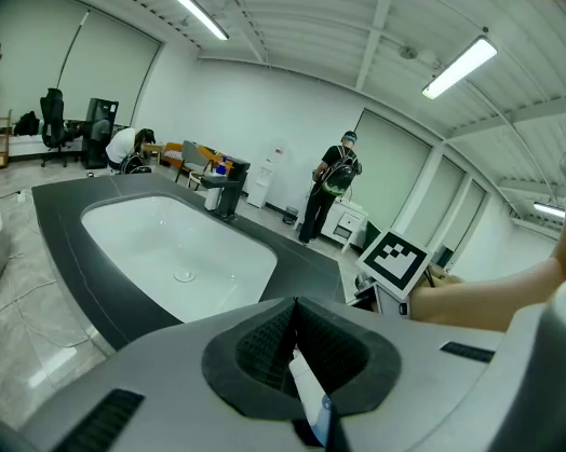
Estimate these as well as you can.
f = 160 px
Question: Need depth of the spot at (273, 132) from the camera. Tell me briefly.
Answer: 298 cm from the camera.

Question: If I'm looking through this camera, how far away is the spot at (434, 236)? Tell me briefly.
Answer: Approximately 282 cm.

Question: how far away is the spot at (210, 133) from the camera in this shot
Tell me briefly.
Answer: It's about 325 cm away.

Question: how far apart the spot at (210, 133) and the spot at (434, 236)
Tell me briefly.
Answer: Around 563 cm, point to point.

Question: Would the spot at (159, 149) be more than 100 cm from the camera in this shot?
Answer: yes

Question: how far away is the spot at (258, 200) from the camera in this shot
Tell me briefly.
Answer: About 305 cm.

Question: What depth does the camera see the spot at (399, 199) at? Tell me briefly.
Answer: I'd say 290 cm.

